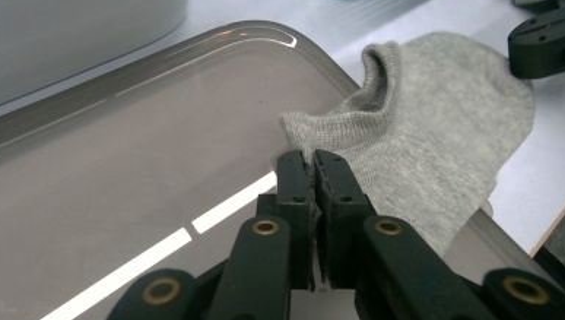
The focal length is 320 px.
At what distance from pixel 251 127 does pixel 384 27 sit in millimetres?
104

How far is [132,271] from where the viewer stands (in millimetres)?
102

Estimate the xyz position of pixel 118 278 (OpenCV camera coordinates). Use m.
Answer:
(-0.053, 0.038, 0.101)

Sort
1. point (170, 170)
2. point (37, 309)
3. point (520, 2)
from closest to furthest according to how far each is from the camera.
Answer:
point (37, 309) → point (170, 170) → point (520, 2)

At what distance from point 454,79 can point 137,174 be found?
0.499ft

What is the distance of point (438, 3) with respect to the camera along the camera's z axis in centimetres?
19.8

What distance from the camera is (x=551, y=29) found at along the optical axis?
149 mm

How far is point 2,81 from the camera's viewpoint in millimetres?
112

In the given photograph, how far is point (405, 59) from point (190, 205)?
126 mm

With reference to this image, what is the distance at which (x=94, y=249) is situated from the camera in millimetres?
104

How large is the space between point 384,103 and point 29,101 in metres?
0.141

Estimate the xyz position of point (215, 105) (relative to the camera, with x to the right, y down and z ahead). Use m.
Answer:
(-0.029, -0.023, 0.137)

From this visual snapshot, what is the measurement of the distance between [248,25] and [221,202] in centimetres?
9.3

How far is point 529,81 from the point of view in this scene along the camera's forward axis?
16.8 cm

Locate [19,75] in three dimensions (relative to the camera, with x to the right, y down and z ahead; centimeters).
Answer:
(-9.7, -3.1, 11.5)

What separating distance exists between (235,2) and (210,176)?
0.340 ft

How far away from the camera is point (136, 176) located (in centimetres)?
11.7

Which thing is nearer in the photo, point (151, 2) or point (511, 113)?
point (151, 2)

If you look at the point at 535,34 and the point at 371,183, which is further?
the point at 535,34

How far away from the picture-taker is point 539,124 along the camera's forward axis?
0.536ft

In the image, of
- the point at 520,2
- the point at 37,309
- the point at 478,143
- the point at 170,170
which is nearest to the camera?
the point at 37,309

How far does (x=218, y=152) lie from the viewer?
0.417ft

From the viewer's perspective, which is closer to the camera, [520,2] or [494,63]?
[494,63]
